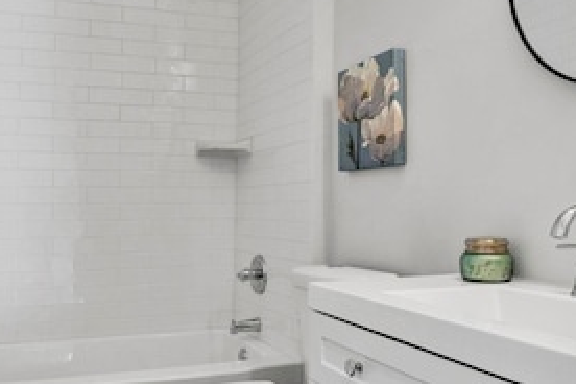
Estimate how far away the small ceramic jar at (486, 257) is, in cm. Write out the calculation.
Opposite edges: (459, 260), (514, 260)
Physical size ≈ 13.2 cm
Size in pixels = 514 - 459 = 55 px
Focal length ≈ 610 px
Depth = focal length × physical size / size in pixels = 610 × 13.2 / 55 = 146.4 cm
